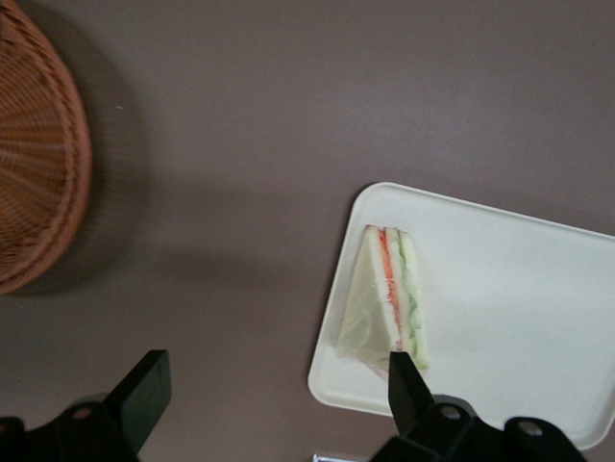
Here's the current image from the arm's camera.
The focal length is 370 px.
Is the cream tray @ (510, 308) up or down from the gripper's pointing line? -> To aim directly at the cream tray @ (510, 308), the end effector must shift, in its own frame, down.
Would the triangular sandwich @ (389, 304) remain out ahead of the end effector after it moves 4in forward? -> Yes
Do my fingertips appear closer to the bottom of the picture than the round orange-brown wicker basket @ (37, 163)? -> Yes.
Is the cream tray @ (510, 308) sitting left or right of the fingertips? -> From what I can see, right.
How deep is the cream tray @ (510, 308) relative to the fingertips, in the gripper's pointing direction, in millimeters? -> Approximately 249mm.
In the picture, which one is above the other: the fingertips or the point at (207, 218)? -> The point at (207, 218) appears above the fingertips in the picture.
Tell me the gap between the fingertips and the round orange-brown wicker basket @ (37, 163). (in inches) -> 13.5in from the fingertips.
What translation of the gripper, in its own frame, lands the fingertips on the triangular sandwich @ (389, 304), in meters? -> The gripper should go 0.086m right, 0.040m down and 0.175m forward.
